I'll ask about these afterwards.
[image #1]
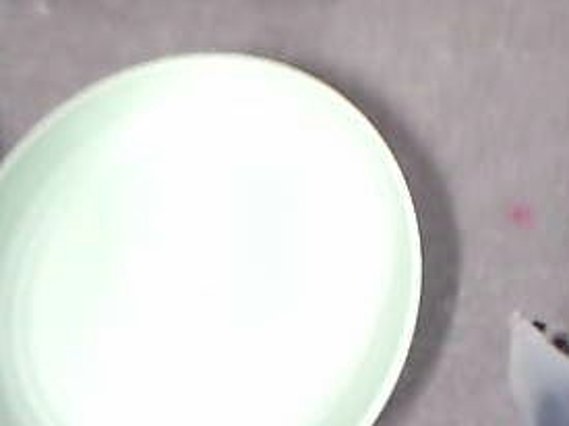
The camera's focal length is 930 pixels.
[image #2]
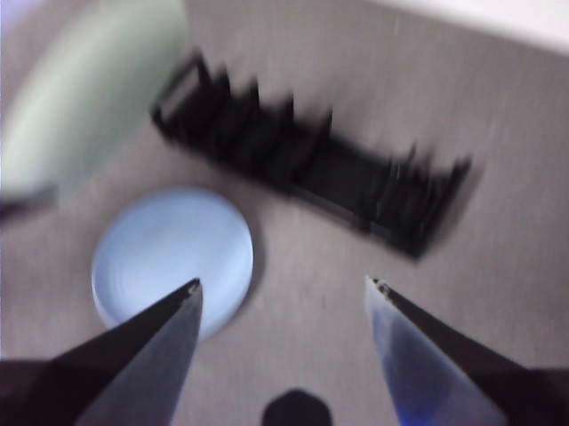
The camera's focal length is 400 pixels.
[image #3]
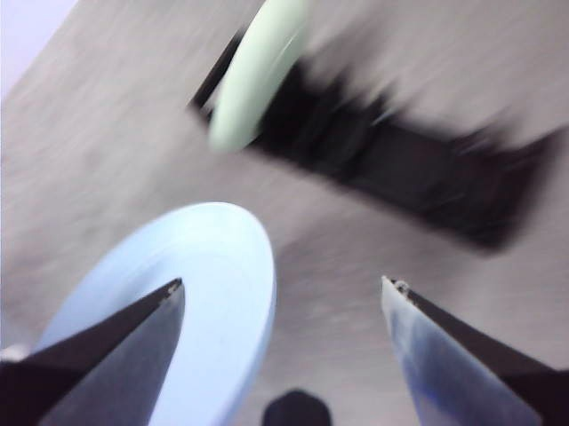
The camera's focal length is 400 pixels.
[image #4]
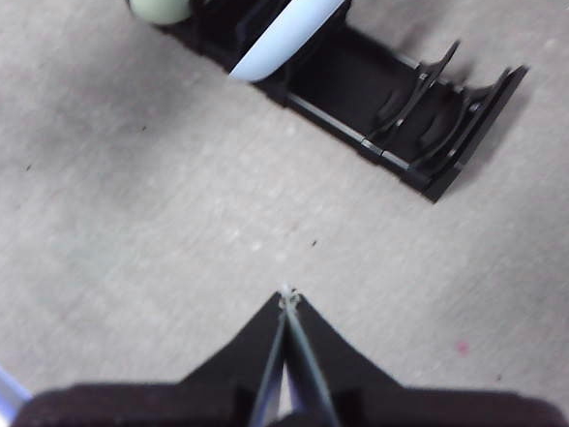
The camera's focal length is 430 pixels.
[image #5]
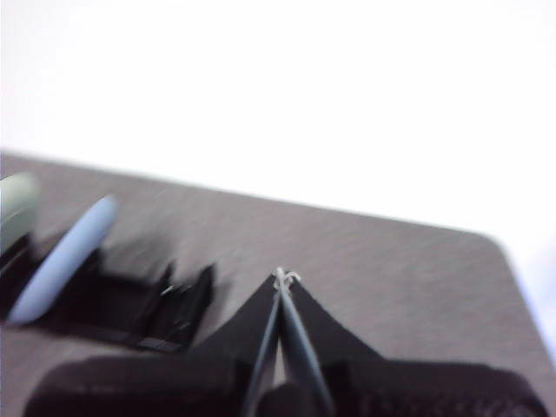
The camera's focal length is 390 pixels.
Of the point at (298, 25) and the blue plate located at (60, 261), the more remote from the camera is the point at (298, 25).
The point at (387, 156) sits 77.8 centimetres from the camera.
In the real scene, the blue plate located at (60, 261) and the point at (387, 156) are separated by 58.6 centimetres, point to point.
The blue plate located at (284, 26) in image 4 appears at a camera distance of 31.2 centimetres.
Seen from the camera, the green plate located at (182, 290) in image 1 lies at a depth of 38.9 centimetres.
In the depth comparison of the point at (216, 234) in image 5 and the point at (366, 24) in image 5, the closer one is the point at (366, 24) in image 5.
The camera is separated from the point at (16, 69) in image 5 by 79.4 centimetres.
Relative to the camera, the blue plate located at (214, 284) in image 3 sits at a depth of 29.9 centimetres.
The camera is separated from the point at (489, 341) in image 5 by 62.2 centimetres.
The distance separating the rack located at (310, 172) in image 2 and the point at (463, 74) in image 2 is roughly 27.6 centimetres.
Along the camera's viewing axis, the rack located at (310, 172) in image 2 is 54.6 centimetres out.
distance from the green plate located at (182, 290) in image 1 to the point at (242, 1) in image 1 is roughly 14.4 centimetres
